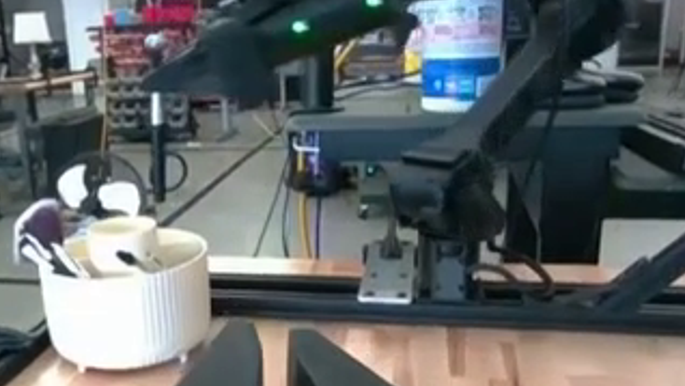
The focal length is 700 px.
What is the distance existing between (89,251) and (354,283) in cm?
27.7

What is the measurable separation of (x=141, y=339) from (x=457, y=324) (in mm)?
291

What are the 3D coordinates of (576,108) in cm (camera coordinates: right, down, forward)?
(29.3, -10.6, 97.2)

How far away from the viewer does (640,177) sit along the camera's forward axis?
97.0cm

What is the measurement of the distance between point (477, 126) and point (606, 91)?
1.221 ft

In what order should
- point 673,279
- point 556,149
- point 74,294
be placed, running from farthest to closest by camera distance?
point 556,149, point 673,279, point 74,294

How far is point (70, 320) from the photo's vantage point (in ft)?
1.79

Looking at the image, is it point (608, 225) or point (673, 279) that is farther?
point (608, 225)

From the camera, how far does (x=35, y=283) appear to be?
10.145 feet

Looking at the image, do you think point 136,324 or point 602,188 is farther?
point 602,188

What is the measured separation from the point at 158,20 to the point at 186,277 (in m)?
4.72

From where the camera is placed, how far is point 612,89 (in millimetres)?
992

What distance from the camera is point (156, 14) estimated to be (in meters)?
4.95

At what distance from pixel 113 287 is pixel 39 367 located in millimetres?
119

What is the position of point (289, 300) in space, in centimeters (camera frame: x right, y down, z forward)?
(-5.4, 10.6, 68.1)

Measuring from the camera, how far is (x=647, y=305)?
0.66m

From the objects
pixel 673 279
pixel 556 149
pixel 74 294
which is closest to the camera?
pixel 74 294

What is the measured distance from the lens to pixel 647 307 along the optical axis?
65.8 cm

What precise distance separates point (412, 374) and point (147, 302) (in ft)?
0.73

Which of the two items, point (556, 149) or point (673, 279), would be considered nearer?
point (673, 279)

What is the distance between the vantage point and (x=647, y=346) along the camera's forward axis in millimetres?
628

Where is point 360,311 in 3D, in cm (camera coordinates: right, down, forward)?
(1.5, 11.3, 67.2)

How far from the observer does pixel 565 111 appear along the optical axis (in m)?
0.97
